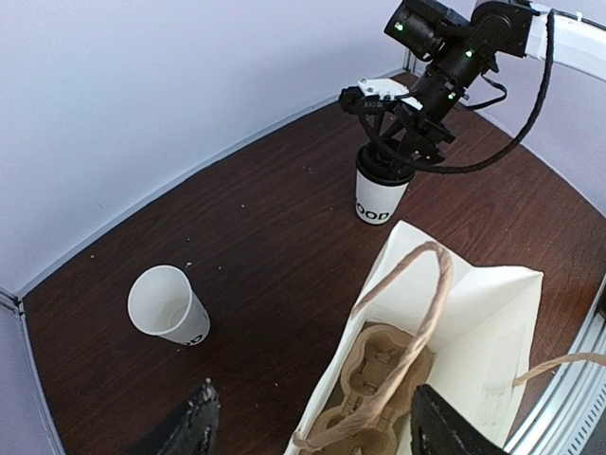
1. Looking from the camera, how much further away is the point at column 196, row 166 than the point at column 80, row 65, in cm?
27.5
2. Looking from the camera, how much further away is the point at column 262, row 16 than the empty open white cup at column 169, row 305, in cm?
7.5
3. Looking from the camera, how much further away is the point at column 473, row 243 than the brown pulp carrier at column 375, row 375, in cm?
10.8
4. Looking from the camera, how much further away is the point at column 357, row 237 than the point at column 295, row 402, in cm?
12.9
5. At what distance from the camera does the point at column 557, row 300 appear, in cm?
42.9
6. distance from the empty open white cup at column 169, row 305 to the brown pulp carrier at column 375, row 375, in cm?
29.5
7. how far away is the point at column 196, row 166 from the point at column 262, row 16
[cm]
32.4
